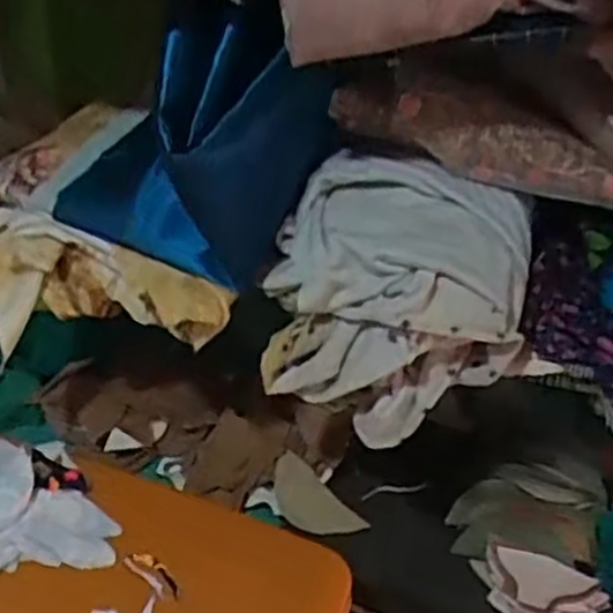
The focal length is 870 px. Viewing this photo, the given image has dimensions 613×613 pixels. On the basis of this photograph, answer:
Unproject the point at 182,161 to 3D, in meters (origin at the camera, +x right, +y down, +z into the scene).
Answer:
(-0.080, -0.094, 0.570)

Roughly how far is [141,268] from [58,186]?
9.8 centimetres

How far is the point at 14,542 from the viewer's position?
0.664 metres

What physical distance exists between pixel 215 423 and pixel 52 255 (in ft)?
0.948

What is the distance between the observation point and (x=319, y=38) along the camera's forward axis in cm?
54.7

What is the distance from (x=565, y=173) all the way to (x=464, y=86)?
0.320ft

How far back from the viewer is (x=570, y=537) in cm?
77.9

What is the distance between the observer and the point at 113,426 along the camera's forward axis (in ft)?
2.960

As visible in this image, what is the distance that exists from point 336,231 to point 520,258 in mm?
134

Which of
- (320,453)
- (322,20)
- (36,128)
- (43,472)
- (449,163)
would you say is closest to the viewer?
(322,20)

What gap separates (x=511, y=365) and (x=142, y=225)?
0.301m

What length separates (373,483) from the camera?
33.69 inches

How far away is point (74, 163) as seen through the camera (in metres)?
0.737

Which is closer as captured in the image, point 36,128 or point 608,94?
point 608,94

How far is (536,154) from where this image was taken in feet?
2.090

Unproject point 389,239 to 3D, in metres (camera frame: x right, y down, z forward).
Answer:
(0.058, -0.046, 0.613)

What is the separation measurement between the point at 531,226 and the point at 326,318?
0.592 ft

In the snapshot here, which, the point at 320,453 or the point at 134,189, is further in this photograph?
the point at 320,453

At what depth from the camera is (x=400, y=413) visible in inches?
26.02

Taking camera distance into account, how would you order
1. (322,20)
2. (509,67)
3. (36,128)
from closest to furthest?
1. (322,20)
2. (509,67)
3. (36,128)

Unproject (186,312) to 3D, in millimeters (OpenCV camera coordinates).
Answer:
(-93, 5, 671)

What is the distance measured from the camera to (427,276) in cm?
60.1

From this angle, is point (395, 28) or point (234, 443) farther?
point (234, 443)
